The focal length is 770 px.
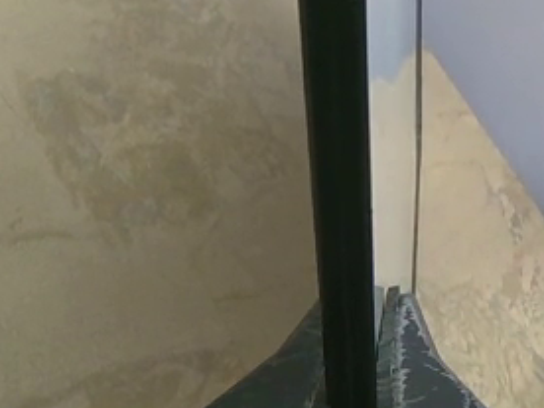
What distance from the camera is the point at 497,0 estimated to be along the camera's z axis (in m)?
0.622

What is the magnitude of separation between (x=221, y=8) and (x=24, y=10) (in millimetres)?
131

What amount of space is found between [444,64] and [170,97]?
346 millimetres

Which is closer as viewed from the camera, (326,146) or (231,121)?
(326,146)

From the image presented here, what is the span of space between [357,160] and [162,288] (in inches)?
10.25

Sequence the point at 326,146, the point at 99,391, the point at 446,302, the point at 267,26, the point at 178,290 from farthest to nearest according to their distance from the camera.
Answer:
the point at 267,26
the point at 446,302
the point at 178,290
the point at 99,391
the point at 326,146

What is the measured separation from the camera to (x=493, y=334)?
1.528ft

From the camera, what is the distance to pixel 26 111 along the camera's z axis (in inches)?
12.88

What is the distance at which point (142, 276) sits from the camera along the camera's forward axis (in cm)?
32.1

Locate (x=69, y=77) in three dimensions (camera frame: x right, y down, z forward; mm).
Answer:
(-86, -55, 352)

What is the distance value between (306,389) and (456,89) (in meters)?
0.570

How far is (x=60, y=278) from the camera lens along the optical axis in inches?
11.69

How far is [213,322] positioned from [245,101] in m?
0.141

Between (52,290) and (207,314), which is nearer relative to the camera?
(52,290)

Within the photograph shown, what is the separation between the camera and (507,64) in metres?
0.632

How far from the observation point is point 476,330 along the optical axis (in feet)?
1.493

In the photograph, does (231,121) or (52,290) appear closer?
(52,290)

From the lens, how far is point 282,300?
1.193 feet

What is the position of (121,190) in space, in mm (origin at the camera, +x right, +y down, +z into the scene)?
(-61, -6, 337)

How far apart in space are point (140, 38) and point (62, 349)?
17.5 cm

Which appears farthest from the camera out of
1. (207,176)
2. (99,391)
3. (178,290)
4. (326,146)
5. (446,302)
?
(446,302)

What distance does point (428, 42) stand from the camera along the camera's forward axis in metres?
0.663

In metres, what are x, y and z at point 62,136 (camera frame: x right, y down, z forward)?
(-0.084, -0.028, 0.332)
